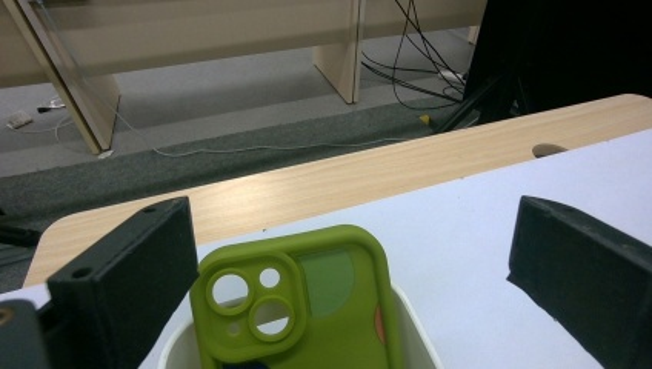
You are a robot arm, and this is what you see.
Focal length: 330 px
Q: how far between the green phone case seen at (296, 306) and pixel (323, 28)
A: Around 155.8 cm.
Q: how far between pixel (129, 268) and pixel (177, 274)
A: Around 1.8 cm.
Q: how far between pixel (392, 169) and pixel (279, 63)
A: Around 199.0 cm.
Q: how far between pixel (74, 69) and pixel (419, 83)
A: Around 165.5 cm.
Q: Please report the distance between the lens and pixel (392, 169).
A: About 37.9 cm.
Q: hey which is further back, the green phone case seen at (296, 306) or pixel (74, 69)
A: The more distant is pixel (74, 69).
